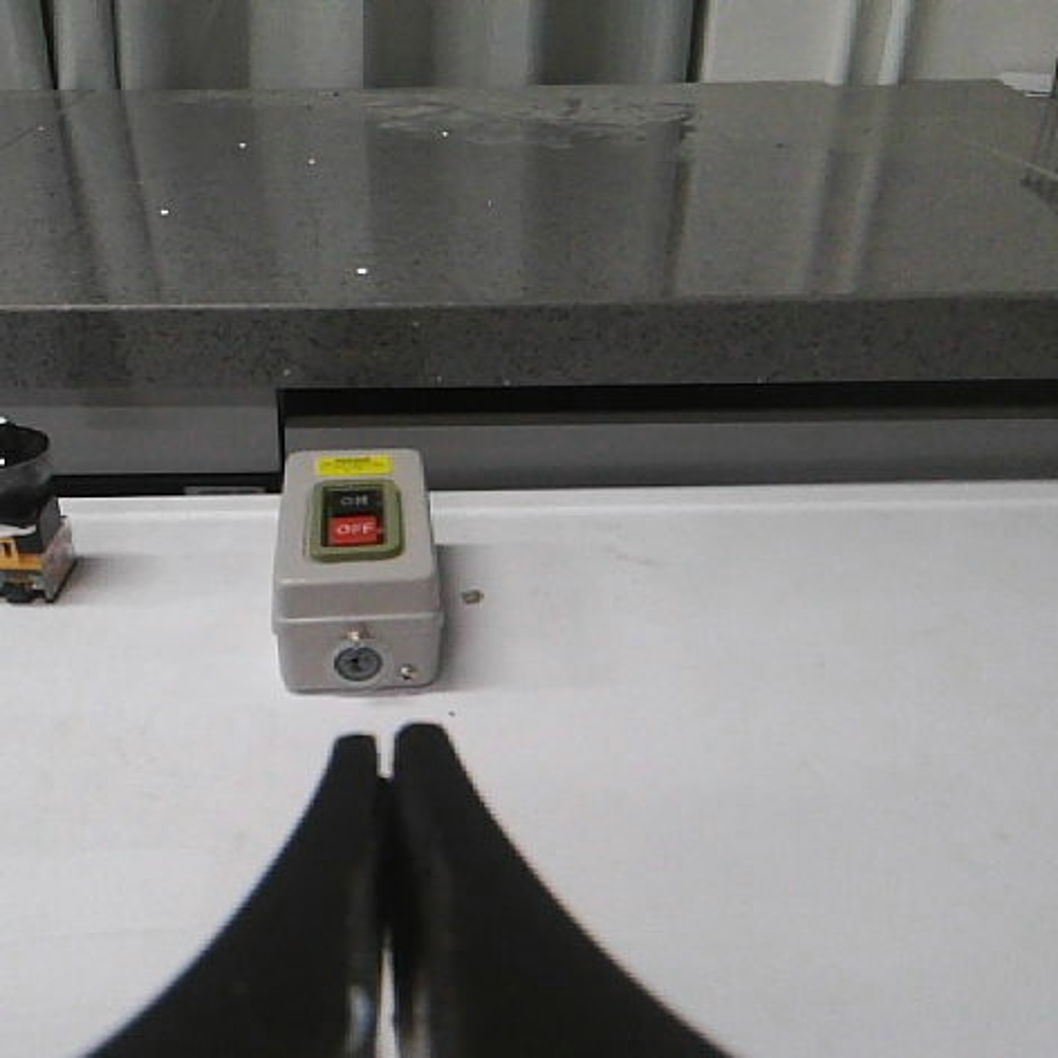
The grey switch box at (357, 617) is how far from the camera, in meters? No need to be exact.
About 0.38 m
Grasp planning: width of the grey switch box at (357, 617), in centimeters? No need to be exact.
About 6 cm
